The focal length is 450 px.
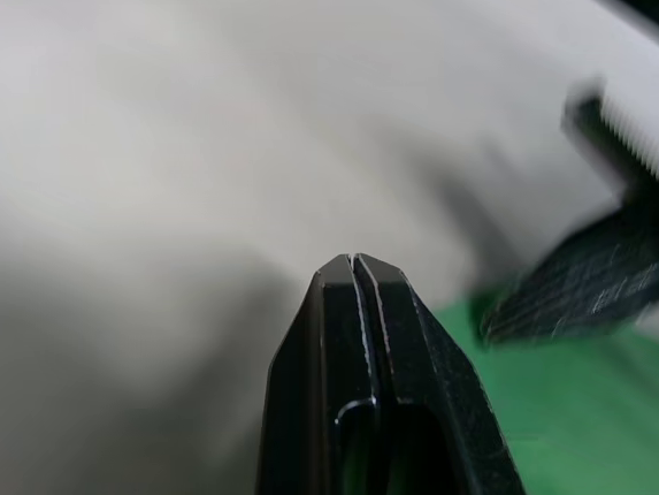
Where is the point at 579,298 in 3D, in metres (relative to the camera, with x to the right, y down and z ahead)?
(0.067, 0.014, 0.123)

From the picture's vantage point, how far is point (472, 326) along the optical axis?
0.428 feet

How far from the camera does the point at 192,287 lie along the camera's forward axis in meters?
0.108

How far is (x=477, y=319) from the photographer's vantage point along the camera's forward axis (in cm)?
13.3

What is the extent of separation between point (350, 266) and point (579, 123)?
0.122m

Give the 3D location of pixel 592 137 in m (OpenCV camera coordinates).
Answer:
(0.090, -0.038, 0.155)

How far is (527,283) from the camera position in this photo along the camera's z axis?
0.129m

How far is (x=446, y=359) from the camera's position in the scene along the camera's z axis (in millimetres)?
66

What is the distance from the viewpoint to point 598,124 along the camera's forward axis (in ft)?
0.507

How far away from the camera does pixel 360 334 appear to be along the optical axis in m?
0.066

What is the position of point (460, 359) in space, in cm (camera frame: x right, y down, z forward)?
(1.9, 1.6, 6.7)

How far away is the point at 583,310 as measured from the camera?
12.2 cm

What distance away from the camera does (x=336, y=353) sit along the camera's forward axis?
63mm
